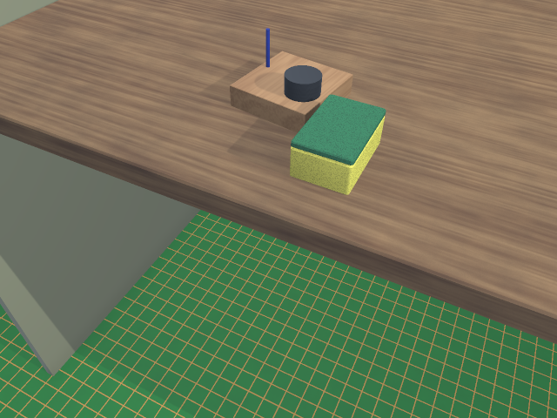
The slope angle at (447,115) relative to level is 0 deg.
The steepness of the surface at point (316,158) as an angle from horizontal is 87 deg.
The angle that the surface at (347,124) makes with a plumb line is 90 deg.
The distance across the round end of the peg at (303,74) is 3.9 cm.
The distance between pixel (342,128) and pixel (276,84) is 11.8 cm.
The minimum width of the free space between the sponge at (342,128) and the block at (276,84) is 1.2 cm.
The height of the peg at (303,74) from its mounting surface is 2.0 cm.
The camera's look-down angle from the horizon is 44 deg.
